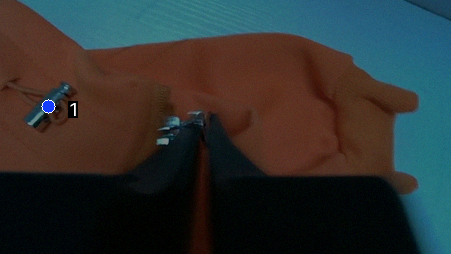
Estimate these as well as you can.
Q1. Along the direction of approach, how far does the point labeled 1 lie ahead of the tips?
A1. 2.1cm

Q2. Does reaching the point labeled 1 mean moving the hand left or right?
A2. left

